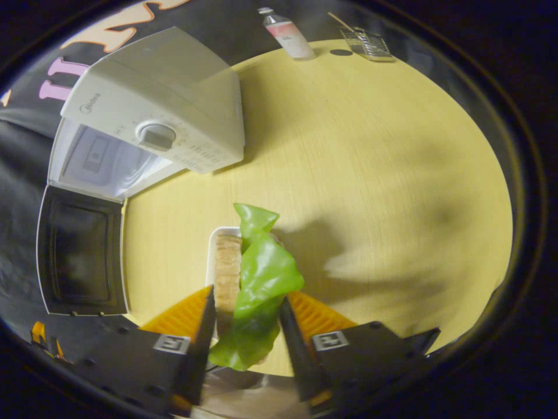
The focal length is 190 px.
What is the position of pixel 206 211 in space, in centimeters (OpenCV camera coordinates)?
(-11.2, 0.3, 27.4)

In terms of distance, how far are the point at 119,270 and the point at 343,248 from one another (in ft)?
1.61

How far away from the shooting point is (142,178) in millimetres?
300

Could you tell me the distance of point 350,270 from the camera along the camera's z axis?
0.18 metres

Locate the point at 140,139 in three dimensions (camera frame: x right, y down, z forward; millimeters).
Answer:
(-139, -86, 143)

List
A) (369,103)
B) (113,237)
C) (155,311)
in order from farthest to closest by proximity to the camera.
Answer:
1. (113,237)
2. (155,311)
3. (369,103)

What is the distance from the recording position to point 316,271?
0.19 metres

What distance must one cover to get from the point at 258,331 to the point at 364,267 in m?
0.13

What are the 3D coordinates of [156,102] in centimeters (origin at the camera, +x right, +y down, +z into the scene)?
(-10.5, -11.5, 11.7)

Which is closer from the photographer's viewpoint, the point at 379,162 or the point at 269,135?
the point at 379,162

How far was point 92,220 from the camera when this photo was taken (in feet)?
0.91

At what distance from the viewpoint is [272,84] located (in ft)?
0.98

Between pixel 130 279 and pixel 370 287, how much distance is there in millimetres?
484

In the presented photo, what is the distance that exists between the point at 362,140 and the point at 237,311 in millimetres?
245

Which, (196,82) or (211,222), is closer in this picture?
(196,82)

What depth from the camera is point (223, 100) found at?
226 mm

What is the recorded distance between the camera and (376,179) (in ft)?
0.64

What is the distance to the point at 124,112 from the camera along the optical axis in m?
0.11

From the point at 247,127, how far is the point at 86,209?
43.6 centimetres

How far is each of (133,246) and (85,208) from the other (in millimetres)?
178

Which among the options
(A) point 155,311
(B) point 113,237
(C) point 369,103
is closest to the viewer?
(C) point 369,103

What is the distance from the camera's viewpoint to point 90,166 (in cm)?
29.0

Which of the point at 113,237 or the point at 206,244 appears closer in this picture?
the point at 206,244
